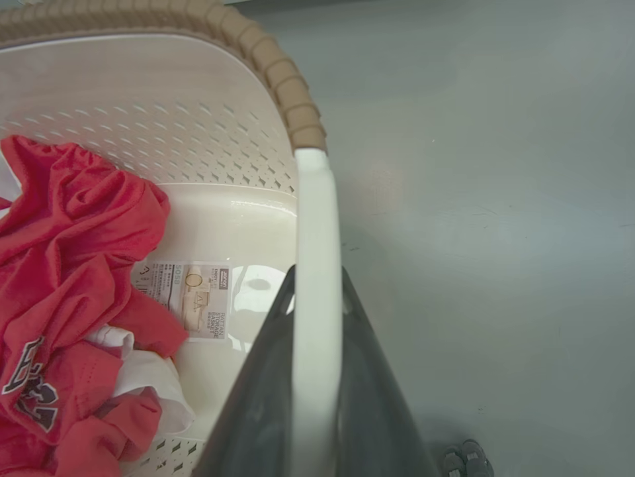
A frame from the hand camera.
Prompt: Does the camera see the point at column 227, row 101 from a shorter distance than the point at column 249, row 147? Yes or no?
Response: yes

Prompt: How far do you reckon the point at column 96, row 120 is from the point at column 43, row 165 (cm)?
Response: 4.4

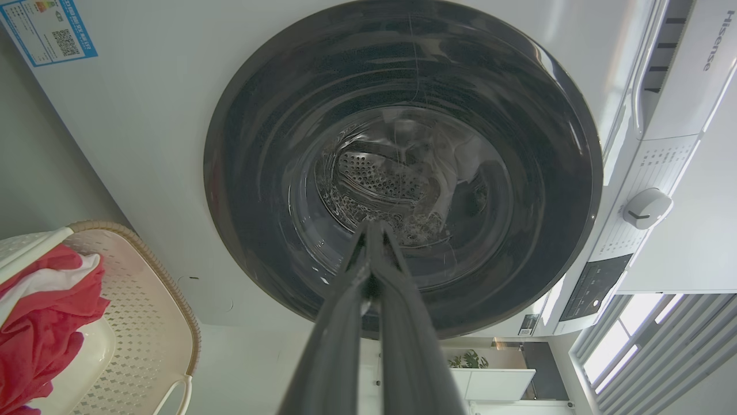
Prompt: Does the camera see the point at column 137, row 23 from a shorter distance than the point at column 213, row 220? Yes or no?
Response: yes

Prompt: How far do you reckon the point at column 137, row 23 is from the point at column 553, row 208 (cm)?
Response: 50.4

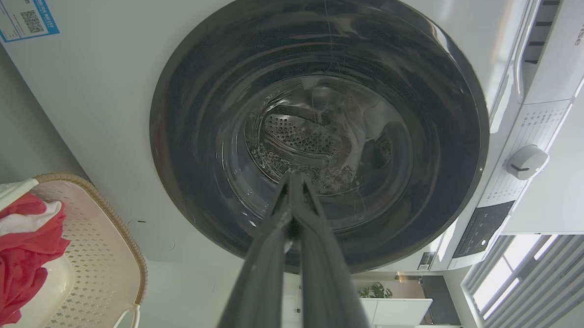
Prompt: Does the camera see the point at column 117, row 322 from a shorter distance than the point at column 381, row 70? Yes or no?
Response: no

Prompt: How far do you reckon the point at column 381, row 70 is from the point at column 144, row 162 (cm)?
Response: 39.8

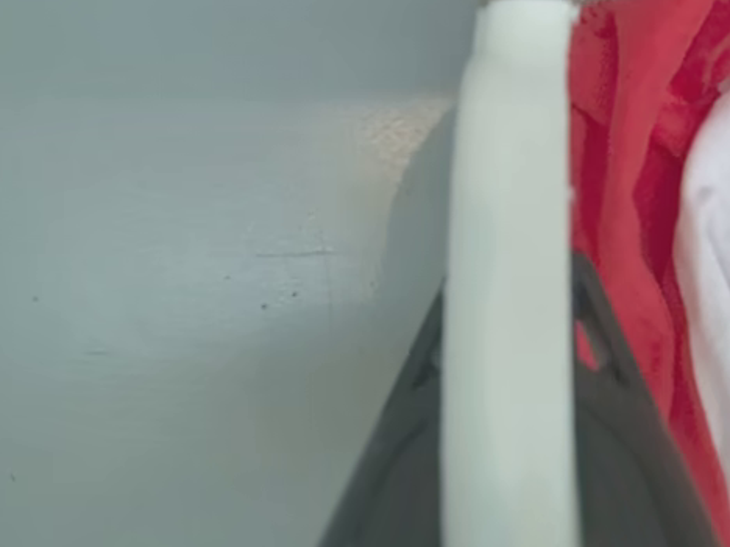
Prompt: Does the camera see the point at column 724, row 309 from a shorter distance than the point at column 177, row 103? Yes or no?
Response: yes

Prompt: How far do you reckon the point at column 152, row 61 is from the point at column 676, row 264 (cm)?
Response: 14.9

